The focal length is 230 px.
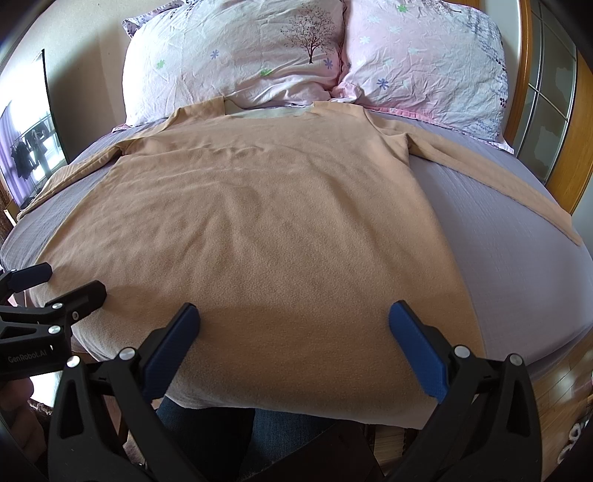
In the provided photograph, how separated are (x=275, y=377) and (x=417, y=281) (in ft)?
0.322

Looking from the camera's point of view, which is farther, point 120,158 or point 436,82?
point 436,82

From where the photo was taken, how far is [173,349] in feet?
0.254

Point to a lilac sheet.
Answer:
[519,237]

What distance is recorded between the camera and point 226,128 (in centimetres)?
31.4

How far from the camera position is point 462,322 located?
4.04 inches

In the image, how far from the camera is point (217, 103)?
0.374 m

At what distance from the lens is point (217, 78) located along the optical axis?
350 millimetres

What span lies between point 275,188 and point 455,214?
172 millimetres

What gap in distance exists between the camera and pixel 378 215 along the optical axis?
0.552ft

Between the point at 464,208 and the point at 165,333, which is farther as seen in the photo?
the point at 464,208

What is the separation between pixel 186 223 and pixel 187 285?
0.196 ft

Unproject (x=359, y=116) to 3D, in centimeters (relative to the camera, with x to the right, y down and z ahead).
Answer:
(10.8, -21.5, 33.3)

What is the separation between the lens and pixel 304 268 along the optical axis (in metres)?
0.136

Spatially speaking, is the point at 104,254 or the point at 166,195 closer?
the point at 104,254

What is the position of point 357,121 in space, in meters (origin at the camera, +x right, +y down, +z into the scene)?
(0.101, -0.199, 0.322)

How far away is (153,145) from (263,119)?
18.3 centimetres

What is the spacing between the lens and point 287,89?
37.2cm
